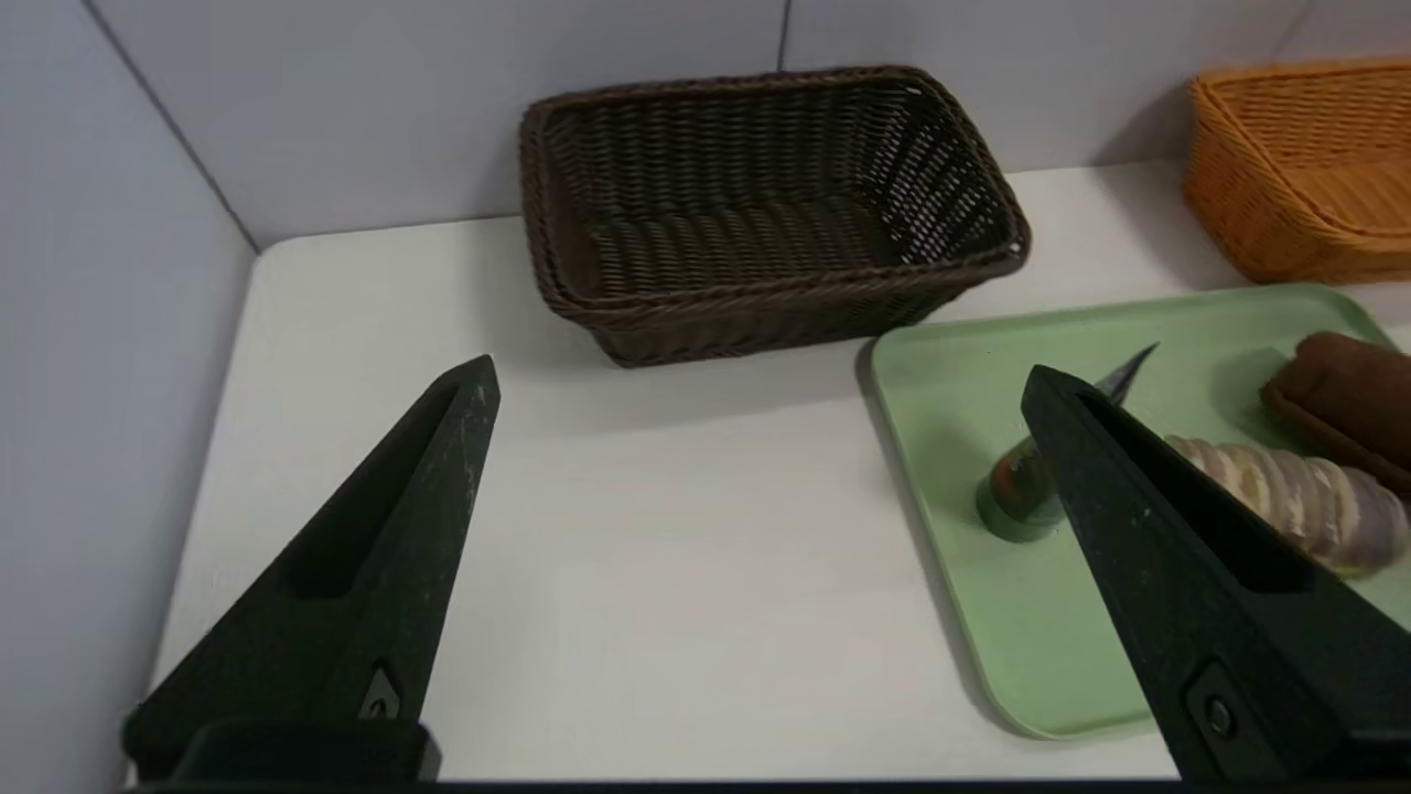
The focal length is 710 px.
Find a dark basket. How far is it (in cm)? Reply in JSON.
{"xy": [766, 211], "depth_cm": 55.8}
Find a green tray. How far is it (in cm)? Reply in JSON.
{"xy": [948, 367], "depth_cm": 48.8}
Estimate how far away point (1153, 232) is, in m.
0.574
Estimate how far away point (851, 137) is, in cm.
53.2
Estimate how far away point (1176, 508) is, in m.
0.091
